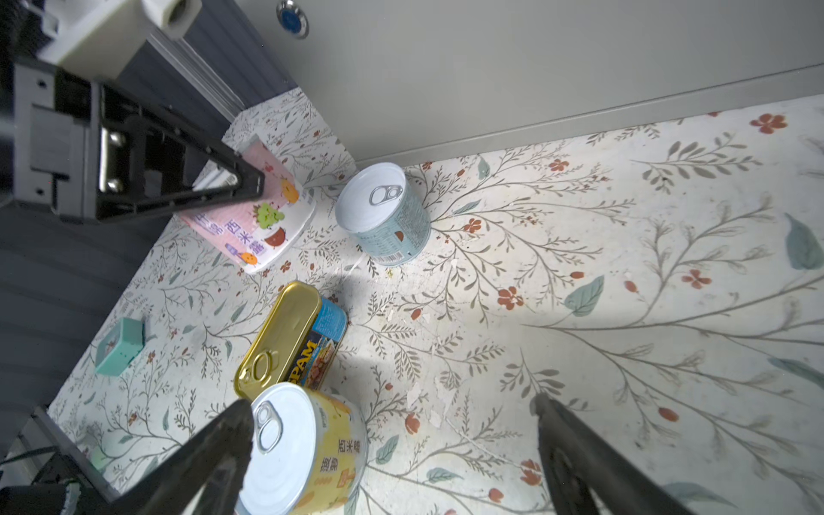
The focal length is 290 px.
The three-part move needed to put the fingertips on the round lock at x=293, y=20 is 8.2 cm left, 14.0 cm up and 23.5 cm forward.
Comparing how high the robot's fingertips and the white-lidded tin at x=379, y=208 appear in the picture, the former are lower.
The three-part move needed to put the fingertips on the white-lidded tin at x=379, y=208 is 1.3 cm left, 0.4 cm up and 18.2 cm forward.
